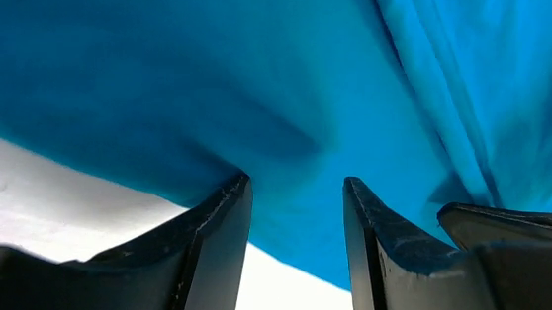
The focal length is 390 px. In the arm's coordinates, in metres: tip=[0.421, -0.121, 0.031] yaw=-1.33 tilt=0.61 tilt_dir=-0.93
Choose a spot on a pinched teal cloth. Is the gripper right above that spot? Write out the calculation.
Pinched teal cloth: at (403, 45)
Going straight down, the gripper lands at: (285, 173)
Offset right in the image: about 0.049 m
Offset up in the image: about 0.045 m
Image right, in the arm's axes = (cos(yaw), sin(yaw)) = (cos(-1.33), sin(-1.33)) = (0.238, -0.971)
Image up, in the arm's axes = (-sin(yaw), cos(yaw)) = (0.971, 0.238)
Move = offset right * image right + offset up * image up = 0.049 * (0.238, -0.971) + 0.045 * (0.971, 0.238) = (0.055, -0.037) m
Goal = tip + move = (0.421, -0.121) + (0.055, -0.037) = (0.476, -0.158) m
Length of the move = sqrt(0.055^2 + (-0.037)^2) = 0.066 m
Lined up (within 0.02 m)? 0.066 >= 0.02, so no
